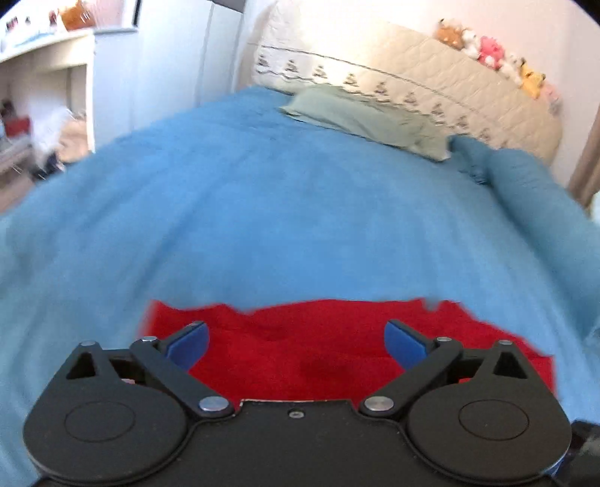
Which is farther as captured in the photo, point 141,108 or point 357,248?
point 141,108

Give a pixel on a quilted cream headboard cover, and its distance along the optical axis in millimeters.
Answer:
(412,75), 1062 millimeters

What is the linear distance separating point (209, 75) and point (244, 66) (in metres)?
0.30

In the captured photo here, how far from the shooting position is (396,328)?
125 mm

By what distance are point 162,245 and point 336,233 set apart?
0.26m

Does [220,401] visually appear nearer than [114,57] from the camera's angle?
Yes

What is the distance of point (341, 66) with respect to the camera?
1.10m

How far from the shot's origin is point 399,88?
1.11 m

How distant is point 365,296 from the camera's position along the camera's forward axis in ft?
1.14

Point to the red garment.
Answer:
[319, 337]

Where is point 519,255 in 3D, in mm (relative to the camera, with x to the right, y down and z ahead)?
(577, -15, 558)

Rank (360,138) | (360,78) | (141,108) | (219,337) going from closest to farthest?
(219,337), (141,108), (360,138), (360,78)

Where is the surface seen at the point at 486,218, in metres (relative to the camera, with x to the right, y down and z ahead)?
(0.541, -0.124, 0.666)

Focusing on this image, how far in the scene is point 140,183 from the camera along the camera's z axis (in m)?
0.40

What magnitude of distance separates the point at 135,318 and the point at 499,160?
4.046 ft

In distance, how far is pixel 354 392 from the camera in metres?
0.24

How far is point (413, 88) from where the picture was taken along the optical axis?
43.22 inches

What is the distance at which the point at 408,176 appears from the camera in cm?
72.9

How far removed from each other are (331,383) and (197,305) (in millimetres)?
159

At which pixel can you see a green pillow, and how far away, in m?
[368, 120], 0.918 m

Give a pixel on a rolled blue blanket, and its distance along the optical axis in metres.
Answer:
(532, 195), 0.637 metres
